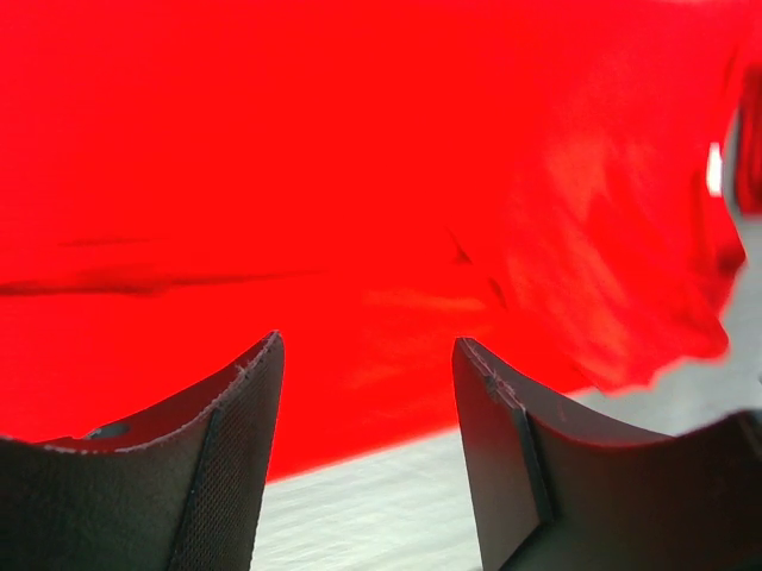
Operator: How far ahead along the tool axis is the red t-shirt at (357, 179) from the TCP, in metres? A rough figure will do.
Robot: about 0.11 metres
